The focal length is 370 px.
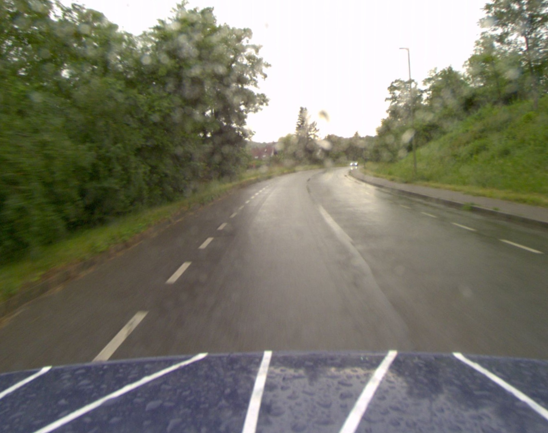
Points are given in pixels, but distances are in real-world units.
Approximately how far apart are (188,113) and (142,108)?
8.58 ft

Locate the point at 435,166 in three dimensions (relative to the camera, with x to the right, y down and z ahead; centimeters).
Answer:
(916, -288, 2103)

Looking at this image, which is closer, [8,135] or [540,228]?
[8,135]

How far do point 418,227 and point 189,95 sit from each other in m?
7.70

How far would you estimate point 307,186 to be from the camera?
2524cm

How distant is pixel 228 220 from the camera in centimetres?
1103

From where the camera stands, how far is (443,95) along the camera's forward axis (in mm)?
44441

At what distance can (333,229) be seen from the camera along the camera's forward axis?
9075 millimetres

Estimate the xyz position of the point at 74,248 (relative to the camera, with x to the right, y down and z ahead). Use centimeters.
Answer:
(-360, 54, 675)

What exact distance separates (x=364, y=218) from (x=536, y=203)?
16.1 ft

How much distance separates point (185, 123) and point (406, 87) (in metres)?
38.4

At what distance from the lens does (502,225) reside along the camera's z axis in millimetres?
9566

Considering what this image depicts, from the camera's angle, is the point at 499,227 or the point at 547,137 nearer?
the point at 499,227

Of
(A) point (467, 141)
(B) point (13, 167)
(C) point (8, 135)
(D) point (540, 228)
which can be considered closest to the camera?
(B) point (13, 167)

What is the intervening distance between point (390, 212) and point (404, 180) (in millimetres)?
11891

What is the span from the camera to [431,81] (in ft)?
140

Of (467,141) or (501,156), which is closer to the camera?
(501,156)

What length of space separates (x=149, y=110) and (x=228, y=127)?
1485cm

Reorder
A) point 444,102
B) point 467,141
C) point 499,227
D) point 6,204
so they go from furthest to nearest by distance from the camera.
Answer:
point 444,102 → point 467,141 → point 499,227 → point 6,204

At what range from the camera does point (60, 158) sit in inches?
267

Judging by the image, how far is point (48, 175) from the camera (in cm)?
575

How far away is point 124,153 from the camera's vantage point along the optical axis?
28.8ft

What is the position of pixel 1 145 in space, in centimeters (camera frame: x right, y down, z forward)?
(-444, -116, 584)
